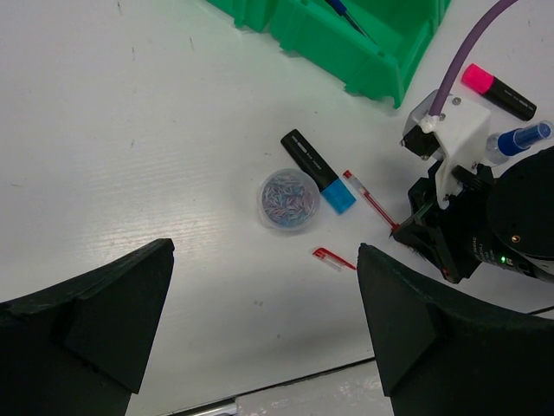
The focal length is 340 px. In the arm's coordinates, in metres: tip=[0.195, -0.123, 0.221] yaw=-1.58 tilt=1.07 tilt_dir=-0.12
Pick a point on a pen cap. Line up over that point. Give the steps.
Pen cap: at (335, 194)
Going straight down, the gripper lands at: (233, 261)
Gap right in the picture ≈ 0.106 m
Gap up in the picture ≈ 0.073 m
Picture right, in the arm's axes = (cos(yaw), sin(yaw)) = (cos(-1.58), sin(-1.58)) = (-0.009, -1.000)
Picture up, in the arm's axes = (-sin(yaw), cos(yaw)) = (1.000, -0.009)
Move = gap right × picture right + gap up × picture up = 0.106 × (-0.009, -1.000) + 0.073 × (1.000, -0.009) = (0.072, -0.107) m
Target = tip + move = (0.195, -0.123) + (0.072, -0.107) = (0.267, -0.230) m
Distance to move = √(0.072² + (-0.107)²) = 0.129 m
Already lined up (within 0.02 m)? 0.129 ≥ 0.02, so no
